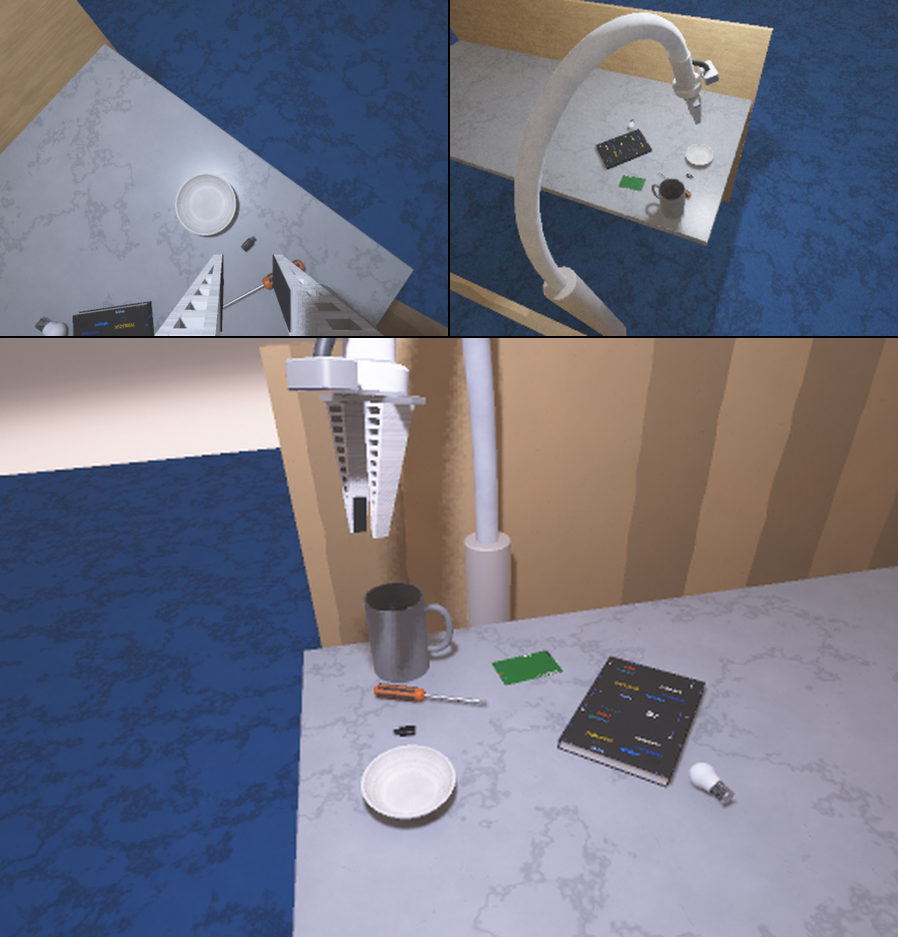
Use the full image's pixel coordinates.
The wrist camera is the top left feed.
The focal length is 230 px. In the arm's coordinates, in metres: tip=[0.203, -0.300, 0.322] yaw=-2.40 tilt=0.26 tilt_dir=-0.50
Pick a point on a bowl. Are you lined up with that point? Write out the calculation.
Bowl: pixel (205, 204)
Spot straight below the gripper: (249, 234)
Error right in the image ≈ -0.074 m
Error up in the image ≈ 0.051 m
Image right, in the arm's axes = (cos(yaw), sin(yaw)) = (cos(-2.40), sin(-2.40)) = (-0.737, -0.675)
Image up, in the arm's axes = (-sin(yaw), cos(yaw)) = (0.675, -0.737)
Move = error right × image right + error up × image up = -0.074 × (-0.737, -0.675) + 0.051 × (0.675, -0.737) = (0.089, 0.012) m
Target = tip + move = (0.203, -0.300) + (0.089, 0.012) = (0.292, -0.288) m
Distance to move = √(0.089² + 0.012²) = 0.090 m
Lined up (within 0.02 m)? 0.090 ≥ 0.02, so no
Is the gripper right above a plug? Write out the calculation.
Plug: pixel (249, 243)
Spot straight below the gripper: (249, 234)
Error right in the image ≈ -0.001 m
Error up in the image ≈ -0.013 m
Image right, in the arm's axes = (cos(yaw), sin(yaw)) = (cos(-2.40), sin(-2.40)) = (-0.737, -0.675)
Image up, in the arm's axes = (-sin(yaw), cos(yaw)) = (0.675, -0.737)
Move = error right × image right + error up × image up = -0.001 × (-0.737, -0.675) + (-0.013) × (0.675, -0.737) = (-0.008, 0.010) m
Target = tip + move = (0.203, -0.300) + (-0.008, 0.010) = (0.195, -0.290) m
Distance to move = √((-0.008)² + 0.010²) = 0.013 m
Lined up (within 0.02 m)? 0.013 < 0.02, so yes
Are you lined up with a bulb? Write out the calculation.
Bulb: pixel (51, 327)
Spot straight below the gripper: (249, 234)
Error right in the image ≈ -0.315 m
Error up in the image ≈ -0.141 m
Image right, in the arm's axes = (cos(yaw), sin(yaw)) = (cos(-2.40), sin(-2.40)) = (-0.737, -0.675)
Image up, in the arm's axes = (-sin(yaw), cos(yaw)) = (0.675, -0.737)
Move = error right × image right + error up × image up = -0.315 × (-0.737, -0.675) + (-0.141) × (0.675, -0.737) = (0.137, 0.317) m
Target = tip + move = (0.203, -0.300) + (0.137, 0.317) = (0.340, 0.017) m
Distance to move = √(0.137² + 0.317²) = 0.345 m
Lined up (within 0.02 m)? 0.345 ≥ 0.02, so no
